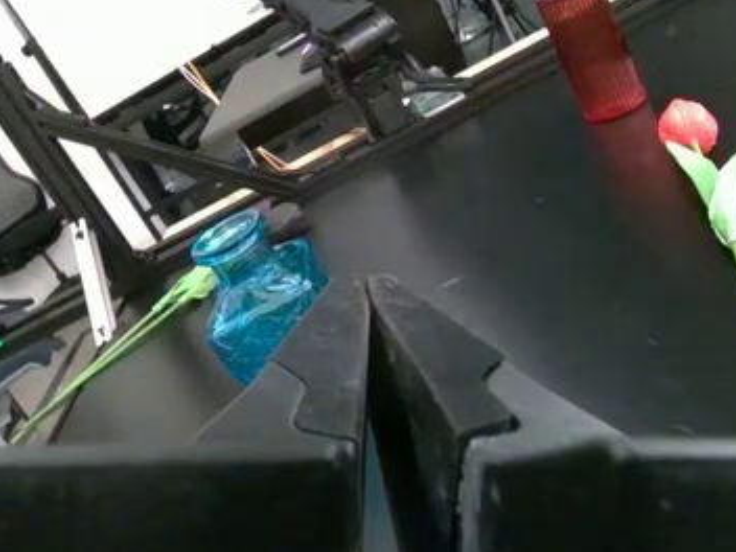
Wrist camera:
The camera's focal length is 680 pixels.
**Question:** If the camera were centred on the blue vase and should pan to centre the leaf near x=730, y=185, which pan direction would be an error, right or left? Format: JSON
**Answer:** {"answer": "left"}

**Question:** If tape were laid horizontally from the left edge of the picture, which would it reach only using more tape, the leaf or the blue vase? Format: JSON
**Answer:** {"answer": "the leaf"}

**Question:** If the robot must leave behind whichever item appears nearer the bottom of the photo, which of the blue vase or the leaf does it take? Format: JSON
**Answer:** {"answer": "the leaf"}

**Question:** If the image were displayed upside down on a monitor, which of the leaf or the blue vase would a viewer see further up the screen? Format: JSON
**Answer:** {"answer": "the blue vase"}

